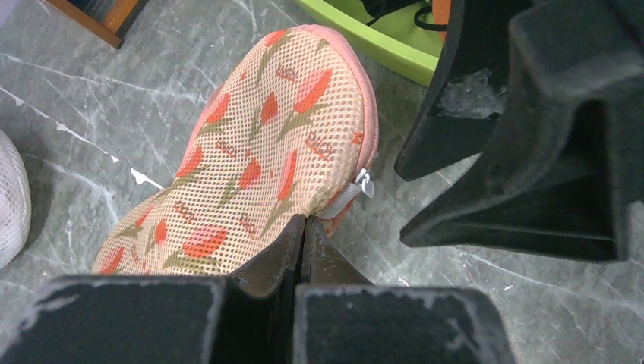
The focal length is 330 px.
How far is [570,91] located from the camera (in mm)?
49

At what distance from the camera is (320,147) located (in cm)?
14.6

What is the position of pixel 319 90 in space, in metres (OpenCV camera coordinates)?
(-0.001, -0.046, 0.160)

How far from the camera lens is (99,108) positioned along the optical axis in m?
0.344

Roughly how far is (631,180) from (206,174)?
0.209 metres

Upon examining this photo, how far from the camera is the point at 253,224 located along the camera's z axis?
189 millimetres

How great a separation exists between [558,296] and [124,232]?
32.6 centimetres

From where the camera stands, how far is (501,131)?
0.083 metres

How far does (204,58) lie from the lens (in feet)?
1.071

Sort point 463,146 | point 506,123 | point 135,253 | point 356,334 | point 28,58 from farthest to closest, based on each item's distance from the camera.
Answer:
point 28,58 > point 135,253 > point 463,146 > point 506,123 > point 356,334

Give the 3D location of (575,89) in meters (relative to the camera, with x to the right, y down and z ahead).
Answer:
(0.038, -0.014, 0.049)

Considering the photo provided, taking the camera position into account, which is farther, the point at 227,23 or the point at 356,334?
the point at 227,23

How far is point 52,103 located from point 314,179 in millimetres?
375

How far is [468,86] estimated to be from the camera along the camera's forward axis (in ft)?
0.407

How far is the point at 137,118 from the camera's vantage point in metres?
0.331

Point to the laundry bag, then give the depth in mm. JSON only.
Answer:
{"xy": [258, 159], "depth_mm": 202}

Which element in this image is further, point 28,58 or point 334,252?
point 28,58

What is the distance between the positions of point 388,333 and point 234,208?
182 mm
